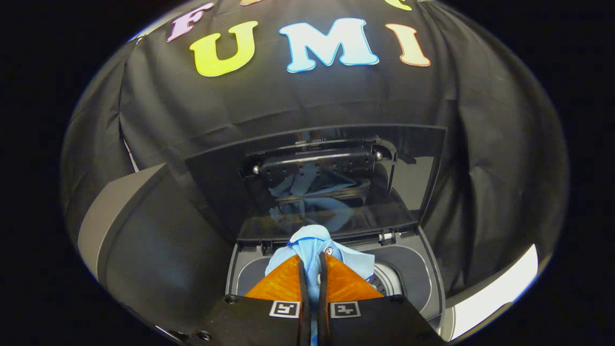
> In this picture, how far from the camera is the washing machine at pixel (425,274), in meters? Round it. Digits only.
0.18
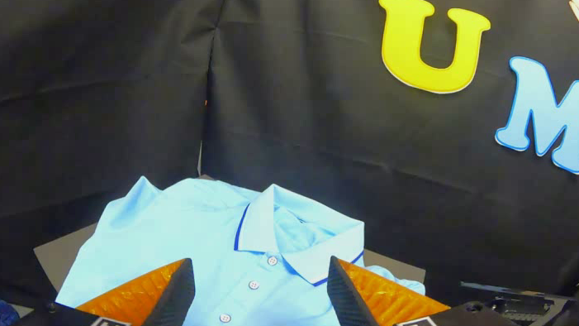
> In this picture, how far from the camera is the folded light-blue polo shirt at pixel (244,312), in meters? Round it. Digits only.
0.18
